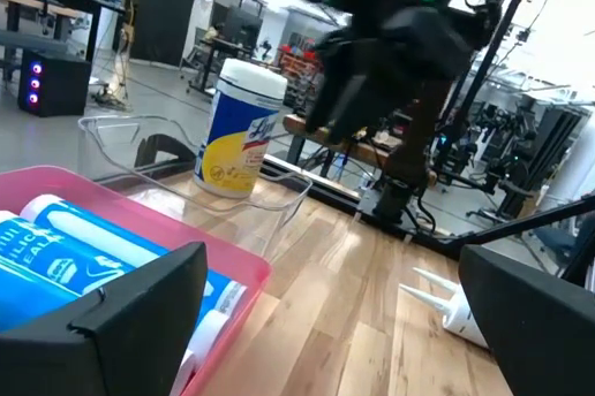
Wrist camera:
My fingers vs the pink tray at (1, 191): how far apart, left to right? Close to 285 millimeters to the left.
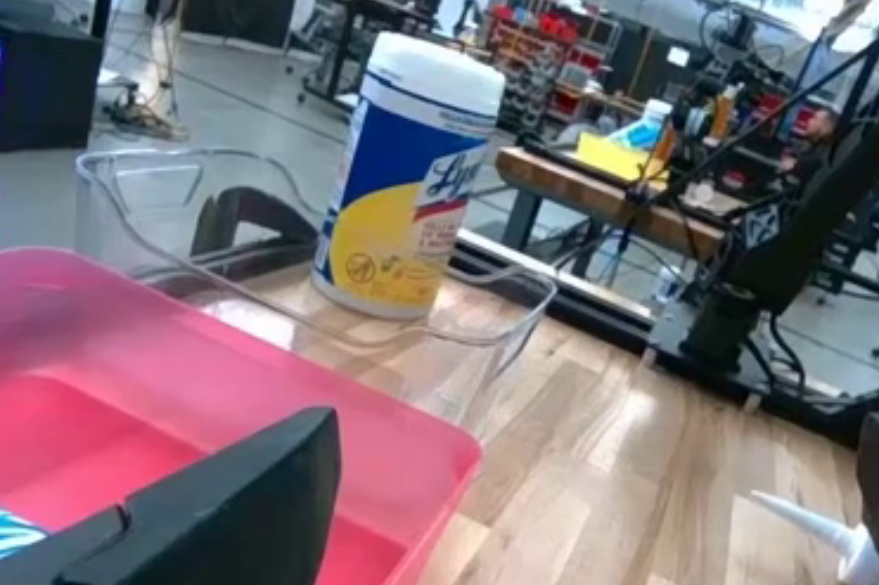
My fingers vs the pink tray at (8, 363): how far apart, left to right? Close to 289 millimeters to the left.
